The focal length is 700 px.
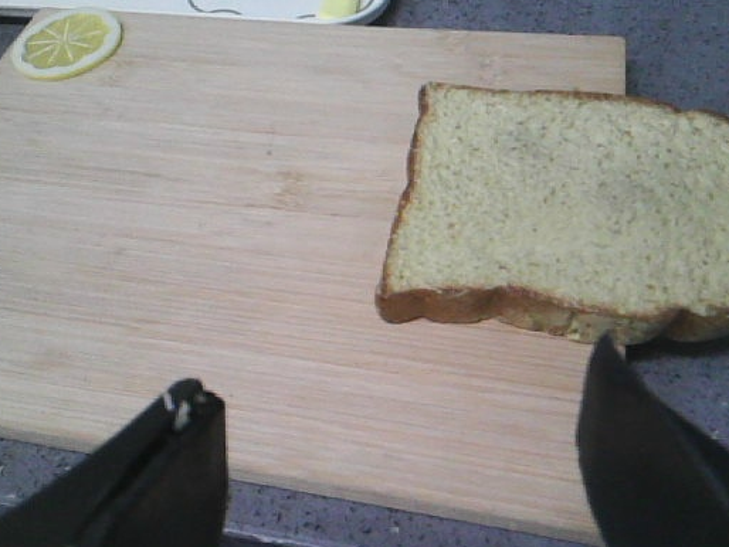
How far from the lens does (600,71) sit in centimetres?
32.5

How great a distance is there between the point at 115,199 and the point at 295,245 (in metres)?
0.089

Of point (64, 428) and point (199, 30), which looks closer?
point (64, 428)

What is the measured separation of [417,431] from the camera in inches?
9.47

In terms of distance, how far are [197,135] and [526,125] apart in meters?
0.155

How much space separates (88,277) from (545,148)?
195 mm

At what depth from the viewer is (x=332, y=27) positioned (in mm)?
368

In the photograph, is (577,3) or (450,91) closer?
(450,91)

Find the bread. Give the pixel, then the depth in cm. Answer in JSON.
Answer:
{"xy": [585, 213], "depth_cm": 26.0}

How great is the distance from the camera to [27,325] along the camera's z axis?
0.929ft

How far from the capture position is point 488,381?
24.8cm

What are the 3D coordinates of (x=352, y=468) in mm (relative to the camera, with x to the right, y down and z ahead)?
(-4, 64, 237)

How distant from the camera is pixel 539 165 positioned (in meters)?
0.275

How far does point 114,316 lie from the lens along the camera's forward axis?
28.1 cm

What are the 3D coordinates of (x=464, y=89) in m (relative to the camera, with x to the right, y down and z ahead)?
(0.044, -0.081, 0.304)

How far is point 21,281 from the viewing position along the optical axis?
295mm

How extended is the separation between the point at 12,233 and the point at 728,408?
29.5 cm

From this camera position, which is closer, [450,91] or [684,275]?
[684,275]
